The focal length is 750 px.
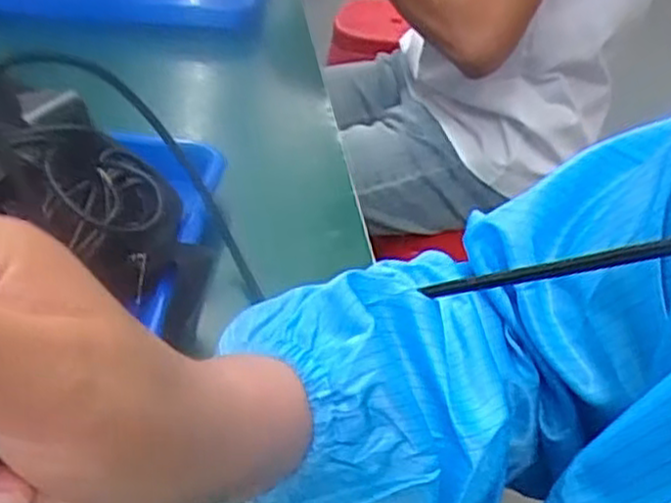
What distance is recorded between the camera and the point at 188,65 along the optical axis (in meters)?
0.85

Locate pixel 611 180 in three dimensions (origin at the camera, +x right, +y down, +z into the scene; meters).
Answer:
(0.122, -0.031, 0.330)

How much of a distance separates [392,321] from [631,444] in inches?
3.95

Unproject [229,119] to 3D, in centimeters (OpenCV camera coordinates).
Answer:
(-12.8, -15.8, 95.4)

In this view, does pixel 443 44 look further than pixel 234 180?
No

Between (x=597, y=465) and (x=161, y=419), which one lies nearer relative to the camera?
(x=161, y=419)

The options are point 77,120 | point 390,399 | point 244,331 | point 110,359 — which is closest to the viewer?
point 110,359

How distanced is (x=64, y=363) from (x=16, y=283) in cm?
2.4

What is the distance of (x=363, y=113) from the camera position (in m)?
1.23

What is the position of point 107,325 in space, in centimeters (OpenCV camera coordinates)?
(-5.9, 2.0, 19.9)

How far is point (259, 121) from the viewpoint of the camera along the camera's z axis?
3.099 ft

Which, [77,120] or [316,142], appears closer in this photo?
[77,120]

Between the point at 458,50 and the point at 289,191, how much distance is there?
353mm

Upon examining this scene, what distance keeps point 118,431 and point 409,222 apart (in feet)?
2.73

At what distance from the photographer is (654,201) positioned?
10.33 inches

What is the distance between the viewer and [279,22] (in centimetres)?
82.4

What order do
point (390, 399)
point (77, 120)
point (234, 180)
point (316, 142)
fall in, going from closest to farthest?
point (390, 399), point (77, 120), point (316, 142), point (234, 180)

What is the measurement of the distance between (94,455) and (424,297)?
0.474ft

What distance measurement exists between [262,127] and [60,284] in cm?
78.1

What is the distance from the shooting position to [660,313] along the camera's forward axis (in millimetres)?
255

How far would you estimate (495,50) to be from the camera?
88.5 centimetres

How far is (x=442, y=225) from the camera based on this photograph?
1.02m

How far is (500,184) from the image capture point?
0.98 meters
